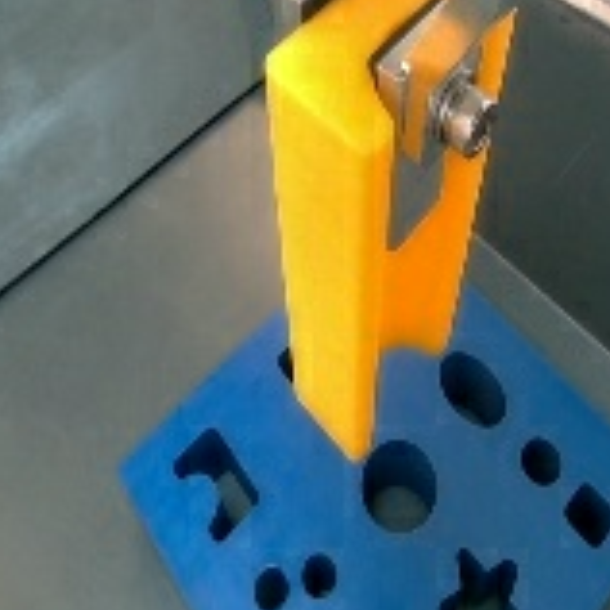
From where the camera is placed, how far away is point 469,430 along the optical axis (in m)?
0.353

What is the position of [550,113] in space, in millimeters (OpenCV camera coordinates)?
(166, -97, 400)

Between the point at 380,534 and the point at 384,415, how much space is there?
56 millimetres

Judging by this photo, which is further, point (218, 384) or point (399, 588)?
point (218, 384)

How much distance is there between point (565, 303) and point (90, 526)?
0.356 m

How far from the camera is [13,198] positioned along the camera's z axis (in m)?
0.505

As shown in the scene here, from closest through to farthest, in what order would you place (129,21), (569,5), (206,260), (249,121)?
(569,5) → (206,260) → (129,21) → (249,121)

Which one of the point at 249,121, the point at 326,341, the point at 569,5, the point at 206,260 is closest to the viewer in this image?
the point at 326,341

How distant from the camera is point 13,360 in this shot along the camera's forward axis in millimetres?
475

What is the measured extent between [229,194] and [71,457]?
0.207 metres

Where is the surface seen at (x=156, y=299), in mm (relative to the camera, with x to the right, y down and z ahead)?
(-118, -3, 487)

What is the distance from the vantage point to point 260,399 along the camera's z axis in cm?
37.9

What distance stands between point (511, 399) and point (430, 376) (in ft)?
0.163

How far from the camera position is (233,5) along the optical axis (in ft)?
1.891

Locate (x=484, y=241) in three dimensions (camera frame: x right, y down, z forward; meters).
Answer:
(0.145, -0.038, 0.479)

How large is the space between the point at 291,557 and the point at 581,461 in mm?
169

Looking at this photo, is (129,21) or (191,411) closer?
(191,411)

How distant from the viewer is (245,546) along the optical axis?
1.108 feet

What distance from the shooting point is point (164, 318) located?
0.477 metres

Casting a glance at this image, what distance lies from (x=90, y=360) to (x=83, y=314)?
0.036 meters

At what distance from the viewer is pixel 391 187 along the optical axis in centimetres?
12.5

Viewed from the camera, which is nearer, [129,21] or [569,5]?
[569,5]

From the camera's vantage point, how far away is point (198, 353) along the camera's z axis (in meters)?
0.460
